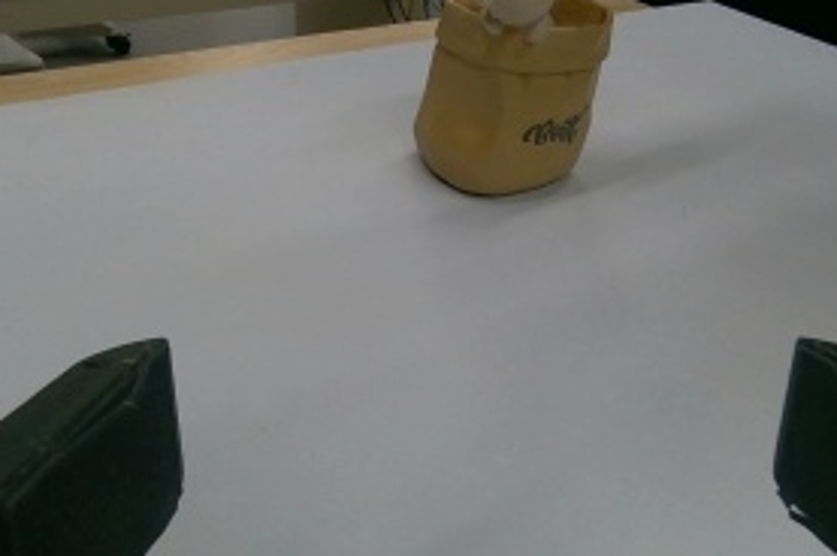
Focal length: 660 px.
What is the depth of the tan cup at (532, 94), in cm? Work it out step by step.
True size ≈ 7.5 cm
Endpoints: (431, 69), (589, 108)
Apparent size = √((589 - 431)² + (108 - 69)²) = 163 px
Depth = focal length × true size / apparent size = 660 × 7.5 / 163 = 30.4 cm
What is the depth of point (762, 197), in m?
0.338
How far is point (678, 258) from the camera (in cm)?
28.8
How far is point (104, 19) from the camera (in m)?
1.310
